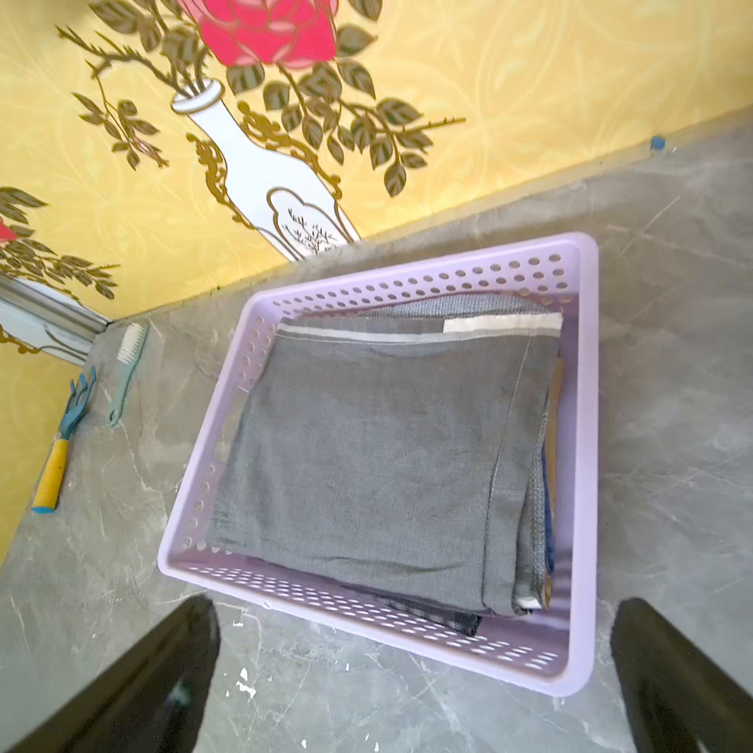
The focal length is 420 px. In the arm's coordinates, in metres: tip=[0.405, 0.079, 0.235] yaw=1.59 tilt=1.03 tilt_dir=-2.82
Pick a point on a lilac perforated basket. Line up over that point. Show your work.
Lilac perforated basket: pixel (546, 641)
Going straight down, the gripper lands at: (566, 625)
Offset right in the picture ~ -0.012 m
Offset up in the picture ~ -0.009 m
Picture right, in the arm's axes = (cos(yaw), sin(yaw)) = (cos(1.59), sin(1.59)) = (-0.019, 1.000)
Picture up, in the arm's axes = (-sin(yaw), cos(yaw)) = (-1.000, -0.019)
Move = offset right * picture right + offset up * picture up = -0.012 * (-0.019, 1.000) + (-0.009) * (-1.000, -0.019) = (0.009, -0.012) m
Target = tip + move = (0.405, 0.079) + (0.009, -0.012) = (0.414, 0.067) m
Distance to move = sqrt(0.009**2 + (-0.012)**2) = 0.015 m
Lined up to begin with (within 0.02 m)? 0.015 < 0.02, so yes
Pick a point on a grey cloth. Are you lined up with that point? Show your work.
Grey cloth: pixel (383, 464)
Going straight down, the gripper lands at: (566, 625)
Offset right in the picture ~ -0.099 m
Offset up in the picture ~ 0.095 m
Picture right, in the arm's axes = (cos(yaw), sin(yaw)) = (cos(1.59), sin(1.59)) = (-0.019, 1.000)
Picture up, in the arm's axes = (-sin(yaw), cos(yaw)) = (-1.000, -0.019)
Move = offset right * picture right + offset up * picture up = -0.099 * (-0.019, 1.000) + 0.095 * (-1.000, -0.019) = (-0.093, -0.101) m
Target = tip + move = (0.405, 0.079) + (-0.093, -0.101) = (0.312, -0.022) m
Distance to move = sqrt((-0.093)**2 + (-0.101)**2) = 0.137 m
Lined up (within 0.02 m)? 0.137 >= 0.02, so no
